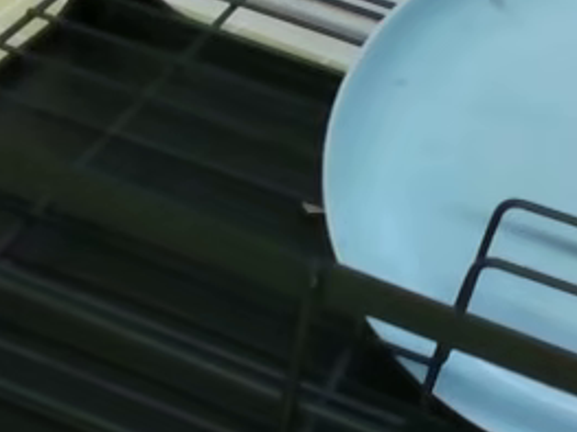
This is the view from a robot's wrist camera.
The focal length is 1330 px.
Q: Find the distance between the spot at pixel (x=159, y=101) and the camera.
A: 56.2 cm
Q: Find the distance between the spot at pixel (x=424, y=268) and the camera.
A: 44.0 cm
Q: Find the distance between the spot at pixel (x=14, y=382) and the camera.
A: 42.7 cm
